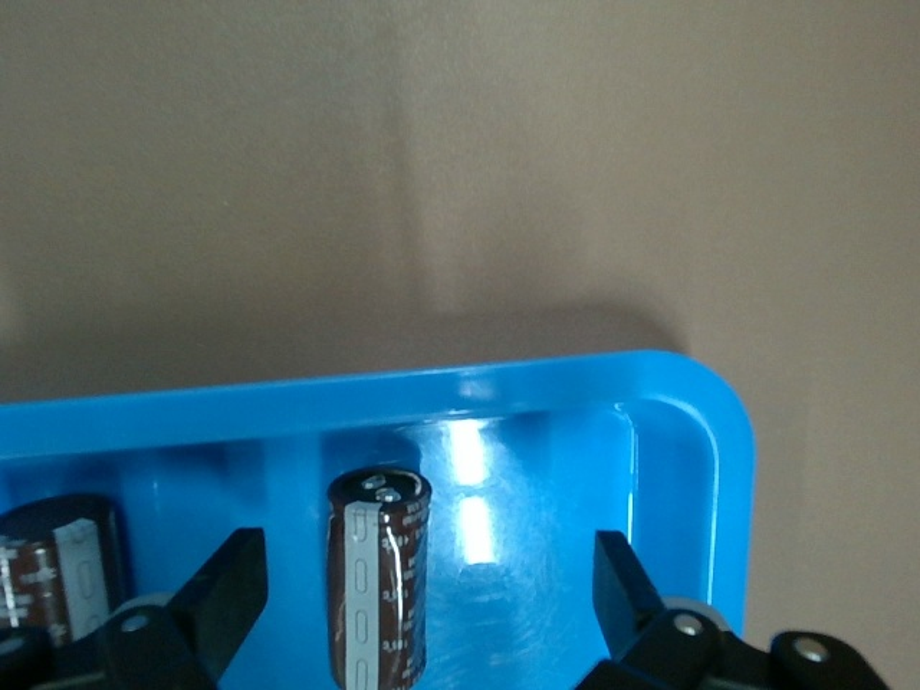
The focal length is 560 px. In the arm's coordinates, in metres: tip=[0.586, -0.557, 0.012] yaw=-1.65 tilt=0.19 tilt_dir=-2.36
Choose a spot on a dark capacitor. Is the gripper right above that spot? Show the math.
Dark capacitor: pixel (378, 577)
Where the gripper would land: (429, 561)
Gap right in the picture ~ -0.014 m
Gap up in the picture ~ 0.005 m, ignoring height (the point only appears below the landing spot because of the viewpoint)
Picture right, in the arm's axes = (cos(yaw), sin(yaw)) = (cos(-1.65), sin(-1.65)) = (-0.079, -0.997)
Picture up, in the arm's axes = (-sin(yaw), cos(yaw)) = (0.997, -0.079)
Move = gap right * picture right + gap up * picture up = -0.014 * (-0.079, -0.997) + 0.005 * (0.997, -0.079) = (0.006, 0.014) m
Target = tip + move = (0.586, -0.557) + (0.006, 0.014) = (0.592, -0.543) m
Length of the move = sqrt(0.006**2 + 0.014**2) = 0.015 m
Lined up (within 0.02 m)? 0.015 < 0.02, so yes
